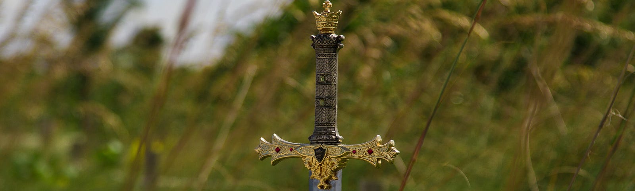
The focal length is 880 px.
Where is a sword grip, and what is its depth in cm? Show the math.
Position in the image: (326, 88)
Edges: (325, 143), (328, 34)
Span in the image = √((328 − 325)² + (143 − 34)²) = 109 px
Physical span ≈ 15.5 cm
Depth = focal length × physical span ÷ span in the image = 880 × 15.5 ÷ 109 = 125.1 cm
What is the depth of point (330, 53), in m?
1.232
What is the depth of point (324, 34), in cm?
122.6
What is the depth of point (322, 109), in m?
1.249
